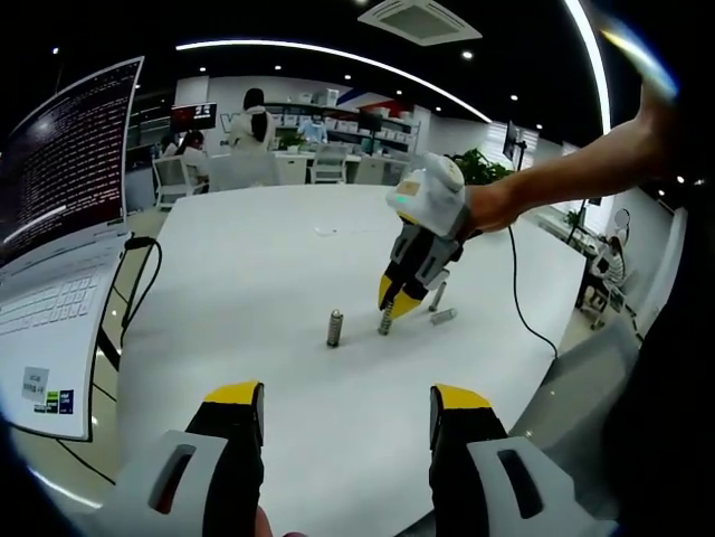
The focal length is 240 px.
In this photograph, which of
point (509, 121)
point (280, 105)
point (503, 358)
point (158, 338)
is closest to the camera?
point (158, 338)

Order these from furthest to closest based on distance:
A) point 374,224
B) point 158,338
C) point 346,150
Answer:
1. point 346,150
2. point 374,224
3. point 158,338

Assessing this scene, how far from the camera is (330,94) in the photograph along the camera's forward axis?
4.46 m

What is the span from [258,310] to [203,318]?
90 mm

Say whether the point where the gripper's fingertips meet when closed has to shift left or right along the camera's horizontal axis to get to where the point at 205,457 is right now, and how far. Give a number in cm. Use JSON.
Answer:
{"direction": "left", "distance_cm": 4.3}

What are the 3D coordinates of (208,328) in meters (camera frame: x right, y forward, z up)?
(-0.208, 0.292, -0.071)

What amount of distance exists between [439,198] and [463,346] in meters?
0.24

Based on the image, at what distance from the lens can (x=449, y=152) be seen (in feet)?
19.20

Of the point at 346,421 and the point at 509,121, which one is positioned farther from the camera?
the point at 509,121

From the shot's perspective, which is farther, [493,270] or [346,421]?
[493,270]

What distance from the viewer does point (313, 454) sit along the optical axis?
0.18m

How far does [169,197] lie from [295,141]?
2.21m

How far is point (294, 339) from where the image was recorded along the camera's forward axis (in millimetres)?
307

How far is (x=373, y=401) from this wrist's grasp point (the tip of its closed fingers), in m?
0.15

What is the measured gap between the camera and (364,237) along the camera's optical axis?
2.048ft

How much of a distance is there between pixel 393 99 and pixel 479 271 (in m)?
6.87

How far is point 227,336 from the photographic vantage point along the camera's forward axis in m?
0.29

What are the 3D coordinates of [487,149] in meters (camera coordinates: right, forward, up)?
(3.595, 4.829, 3.450)

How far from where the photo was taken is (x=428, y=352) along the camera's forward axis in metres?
0.32

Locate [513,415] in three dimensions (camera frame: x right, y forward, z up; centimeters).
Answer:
(21.8, 22.5, -18.4)

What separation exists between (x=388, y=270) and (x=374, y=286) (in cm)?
12.7

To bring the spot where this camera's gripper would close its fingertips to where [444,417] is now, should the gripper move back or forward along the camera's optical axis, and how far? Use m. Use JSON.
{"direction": "back", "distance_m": 0.041}

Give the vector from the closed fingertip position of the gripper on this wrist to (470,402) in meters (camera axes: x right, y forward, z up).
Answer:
(0.047, -0.034, 0.006)

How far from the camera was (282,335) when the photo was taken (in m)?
0.31

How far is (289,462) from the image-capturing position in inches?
6.71

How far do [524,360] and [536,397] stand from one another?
0.07 meters

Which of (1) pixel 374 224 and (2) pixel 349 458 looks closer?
(2) pixel 349 458
